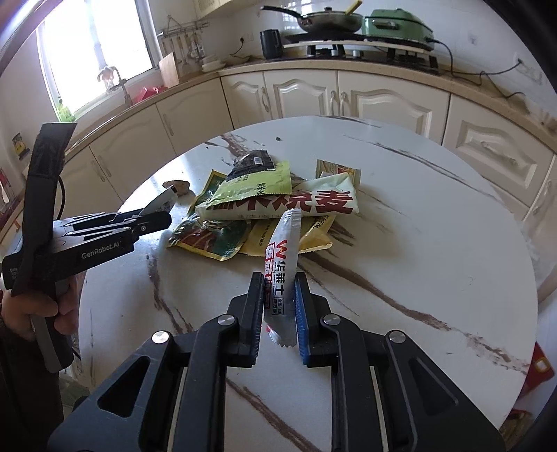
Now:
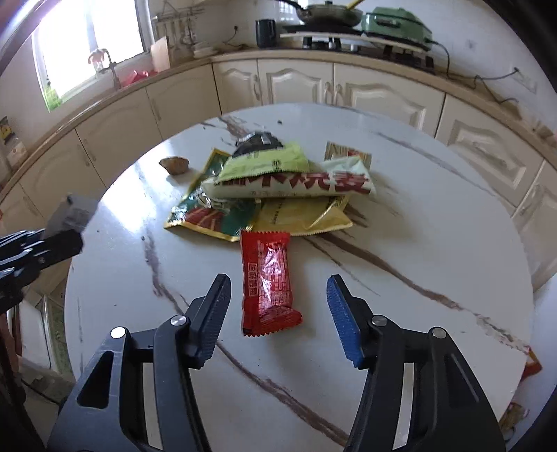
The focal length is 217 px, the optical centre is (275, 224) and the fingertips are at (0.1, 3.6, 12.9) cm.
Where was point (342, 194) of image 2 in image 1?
[324, 214]
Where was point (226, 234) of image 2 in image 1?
[217, 255]
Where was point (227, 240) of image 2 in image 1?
[218, 260]
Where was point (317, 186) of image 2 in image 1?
[299, 208]
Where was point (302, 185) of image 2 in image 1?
[284, 207]
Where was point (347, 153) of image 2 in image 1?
[336, 169]
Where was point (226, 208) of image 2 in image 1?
[220, 229]
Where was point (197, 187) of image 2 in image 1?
[196, 209]
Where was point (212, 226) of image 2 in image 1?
[205, 247]
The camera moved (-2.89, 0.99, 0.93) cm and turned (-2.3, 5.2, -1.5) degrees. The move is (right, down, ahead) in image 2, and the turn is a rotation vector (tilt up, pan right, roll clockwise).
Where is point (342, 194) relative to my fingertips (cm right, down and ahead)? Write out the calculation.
In image 1: (324, 214)
Lens distortion: small
Corrected for the turn = (324, 214) rotated by (2.3, -5.2, 1.5) degrees = (304, 206)
Disparity in x = 304 - 342 = -38 px
Pixels from centre = 304 - 275 = 29 px
Depth = (focal length * move right - pixels from centre * move ahead) / disparity = (217 * (-2.89) - 29 * 0.93) / (-38) = (-627.13 - 26.97) / (-38) = -654.1 / (-38) = 17.2 cm
Right of the camera: about 5.5 cm
Down from the camera: about -2.5 cm
From the fingertips = (right, down, depth) - fingertips = (5.5, -2.5, 17.2) - (0.1, 3.6, 12.9) = (5.4, -6.1, 4.3) cm
Between the fingers? no
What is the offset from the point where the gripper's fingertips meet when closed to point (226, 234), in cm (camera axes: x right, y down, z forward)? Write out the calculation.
In image 1: (217, 255)
Lens distortion: small
Corrected for the turn = (217, 255) rotated by (2.3, -5.2, 1.5) degrees = (195, 245)
Disparity in x = 195 - 226 = -31 px
Pixels from centre = 195 - 275 = -80 px
Depth = (focal length * move right - pixels from centre * move ahead) / disparity = (217 * (-2.89) - (-80) * 0.93) / (-31) = (-627.13 - (-74.4)) / (-31) = -552.73 / (-31) = 17.8 cm
Right of the camera: about -4.2 cm
Down from the camera: about 0.9 cm
From the fingertips = (right, down, depth) - fingertips = (-4.2, 0.9, 17.8) - (0.1, 3.6, 12.9) = (-4.3, -2.7, 4.9) cm
Between the fingers? no
